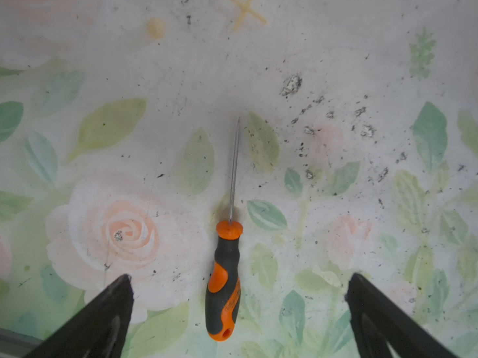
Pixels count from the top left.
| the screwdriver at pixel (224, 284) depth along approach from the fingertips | 4.3 centimeters. |
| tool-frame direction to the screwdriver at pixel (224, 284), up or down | Down. |
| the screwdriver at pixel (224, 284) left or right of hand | Left. |
